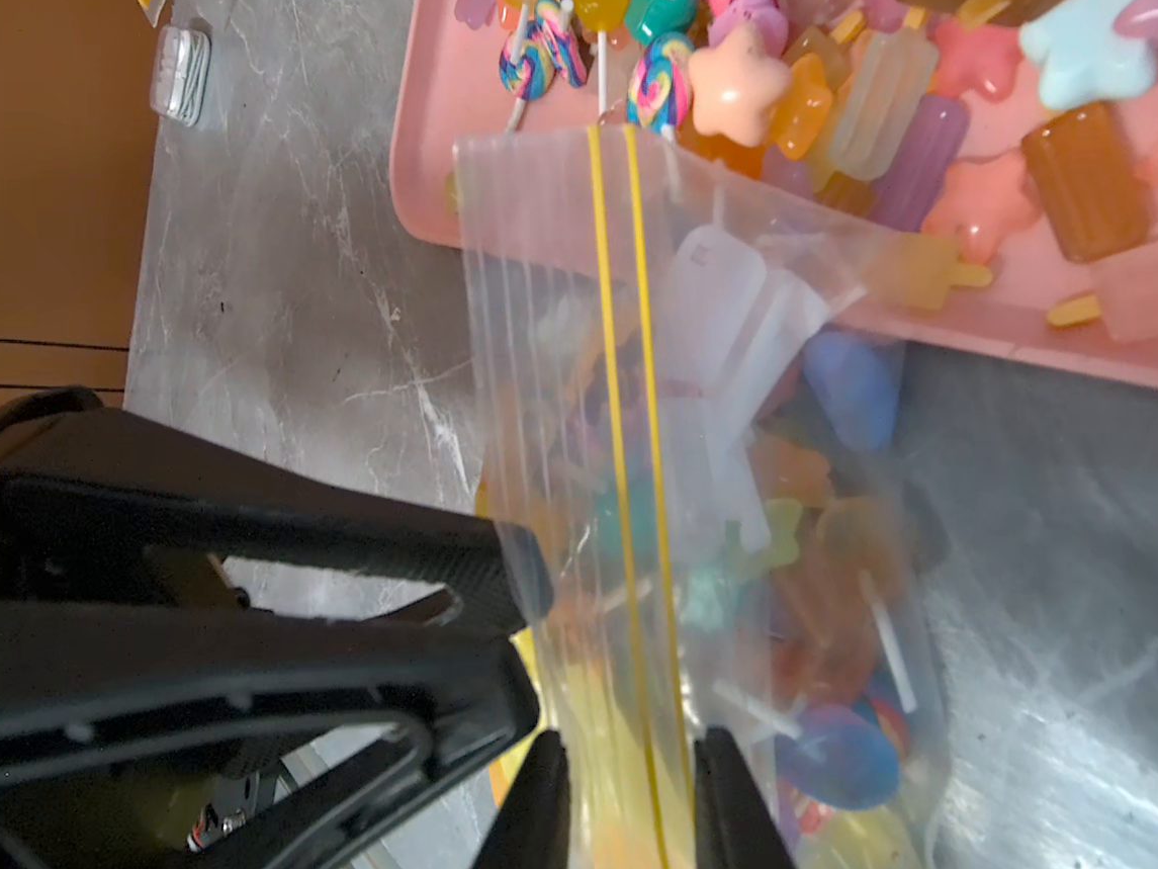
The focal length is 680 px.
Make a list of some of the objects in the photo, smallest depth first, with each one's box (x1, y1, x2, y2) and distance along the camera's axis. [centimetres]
1. brown popsicle charm: [1021, 102, 1151, 263]; 12.8 cm
2. pastel star charm: [932, 17, 1021, 102]; 14.2 cm
3. pastel star charm: [920, 150, 1042, 266]; 14.2 cm
4. purple popsicle charm: [870, 94, 970, 232]; 14.7 cm
5. pastel star charm: [688, 22, 793, 149]; 15.5 cm
6. swirl lollipop charm: [627, 32, 693, 138]; 17.6 cm
7. swirl lollipop charm: [500, 6, 555, 132]; 23.3 cm

